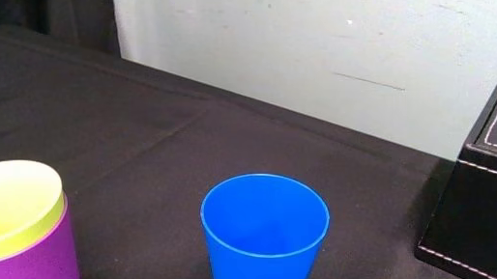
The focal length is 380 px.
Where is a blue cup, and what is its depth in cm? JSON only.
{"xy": [265, 221], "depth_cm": 23.0}
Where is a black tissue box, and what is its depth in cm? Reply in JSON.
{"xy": [476, 238], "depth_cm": 23.7}
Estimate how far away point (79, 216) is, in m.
0.307
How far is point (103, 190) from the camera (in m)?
0.334
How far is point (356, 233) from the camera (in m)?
0.292
